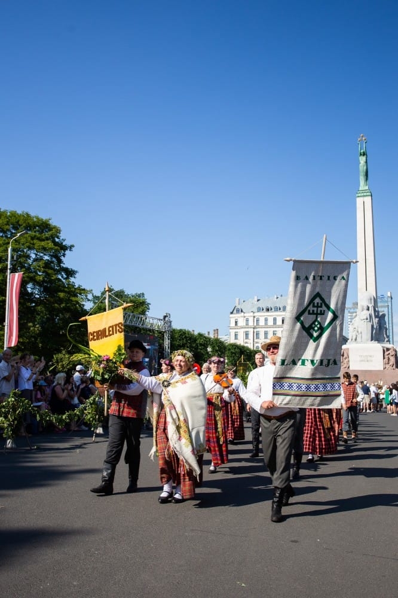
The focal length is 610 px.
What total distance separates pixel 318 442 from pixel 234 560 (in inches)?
269

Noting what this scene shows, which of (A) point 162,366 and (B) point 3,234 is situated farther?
(B) point 3,234

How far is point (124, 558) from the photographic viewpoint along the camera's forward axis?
189 inches

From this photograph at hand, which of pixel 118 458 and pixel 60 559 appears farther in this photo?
pixel 118 458

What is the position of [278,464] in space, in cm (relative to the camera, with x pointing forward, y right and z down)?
(635, 83, 173)

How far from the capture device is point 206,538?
5.45m

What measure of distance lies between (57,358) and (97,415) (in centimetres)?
583

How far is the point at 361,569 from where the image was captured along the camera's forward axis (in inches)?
183

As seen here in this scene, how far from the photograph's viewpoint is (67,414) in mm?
11773

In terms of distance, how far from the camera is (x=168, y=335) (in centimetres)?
4400

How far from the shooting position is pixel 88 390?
62.0 feet

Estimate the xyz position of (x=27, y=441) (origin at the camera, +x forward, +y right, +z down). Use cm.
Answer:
(1216, -342, 284)

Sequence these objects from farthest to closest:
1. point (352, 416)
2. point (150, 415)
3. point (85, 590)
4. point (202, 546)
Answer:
point (352, 416) → point (150, 415) → point (202, 546) → point (85, 590)

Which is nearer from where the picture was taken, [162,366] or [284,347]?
[284,347]

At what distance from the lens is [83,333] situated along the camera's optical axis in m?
36.5

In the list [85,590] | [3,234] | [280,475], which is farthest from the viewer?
[3,234]

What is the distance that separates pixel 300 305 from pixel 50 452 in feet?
23.1

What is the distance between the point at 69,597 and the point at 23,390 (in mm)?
11301

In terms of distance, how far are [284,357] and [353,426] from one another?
9796 mm

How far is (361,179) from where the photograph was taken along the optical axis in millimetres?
46938

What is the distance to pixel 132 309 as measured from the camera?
73.1 metres

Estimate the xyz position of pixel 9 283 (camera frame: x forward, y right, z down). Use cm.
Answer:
(2180, -680, -57)

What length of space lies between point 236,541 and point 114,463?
2312mm
